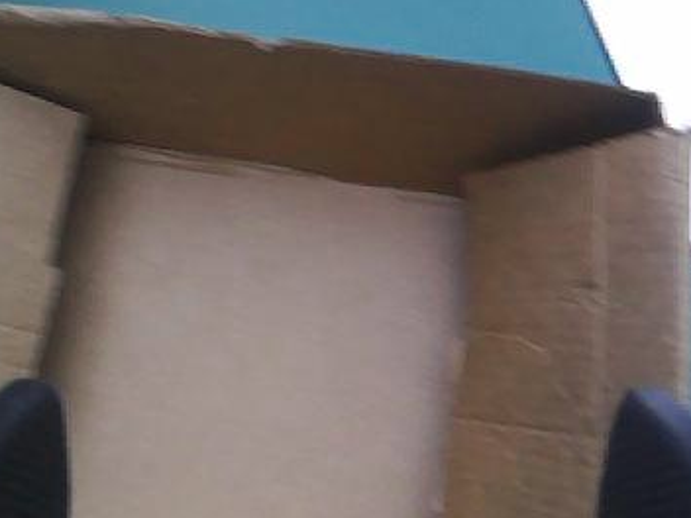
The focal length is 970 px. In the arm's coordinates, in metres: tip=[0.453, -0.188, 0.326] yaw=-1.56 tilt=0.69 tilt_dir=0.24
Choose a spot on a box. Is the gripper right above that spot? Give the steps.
Box: pixel (342, 297)
Going straight down, the gripper lands at: (442, 487)
Gap right in the image ≈ -0.036 m
Gap up in the image ≈ 0.068 m
Image right, in the arm's axes = (cos(yaw), sin(yaw)) = (cos(-1.56), sin(-1.56)) = (0.011, -1.000)
Image up, in the arm's axes = (-sin(yaw), cos(yaw)) = (1.000, 0.011)
Move = gap right * image right + gap up * image up = -0.036 * (0.011, -1.000) + 0.068 * (1.000, 0.011) = (0.068, 0.037) m
New position = tip + move = (0.453, -0.188) + (0.068, 0.037) = (0.521, -0.151) m
Length of the move = sqrt(0.068^2 + 0.037^2) = 0.077 m
Lined up (within 0.02 m)? 0.077 >= 0.02, so no
